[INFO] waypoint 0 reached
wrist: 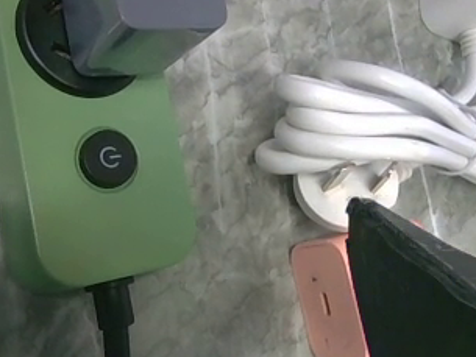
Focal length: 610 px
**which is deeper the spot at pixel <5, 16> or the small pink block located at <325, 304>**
the small pink block located at <325, 304>

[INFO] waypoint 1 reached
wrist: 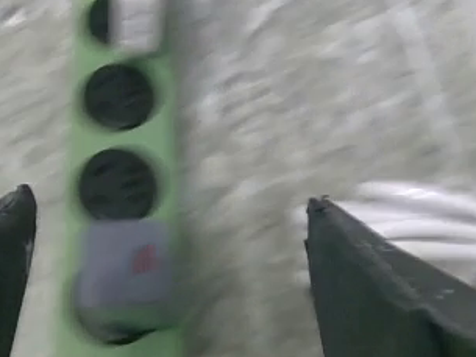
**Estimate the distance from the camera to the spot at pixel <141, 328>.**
~21.4 cm

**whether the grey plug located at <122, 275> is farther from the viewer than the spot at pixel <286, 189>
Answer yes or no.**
no

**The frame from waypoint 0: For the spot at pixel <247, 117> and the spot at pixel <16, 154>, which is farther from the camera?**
the spot at pixel <247, 117>

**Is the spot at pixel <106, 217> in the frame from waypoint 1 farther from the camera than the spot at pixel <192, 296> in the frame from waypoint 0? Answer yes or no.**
yes

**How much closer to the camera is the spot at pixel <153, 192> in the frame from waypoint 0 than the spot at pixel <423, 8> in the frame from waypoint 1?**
16.8 cm

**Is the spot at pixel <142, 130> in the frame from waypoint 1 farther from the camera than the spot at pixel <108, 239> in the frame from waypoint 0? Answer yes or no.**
yes

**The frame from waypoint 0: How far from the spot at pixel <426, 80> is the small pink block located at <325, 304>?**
~12.9 cm

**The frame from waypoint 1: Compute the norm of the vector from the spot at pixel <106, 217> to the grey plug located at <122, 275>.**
~5.1 cm

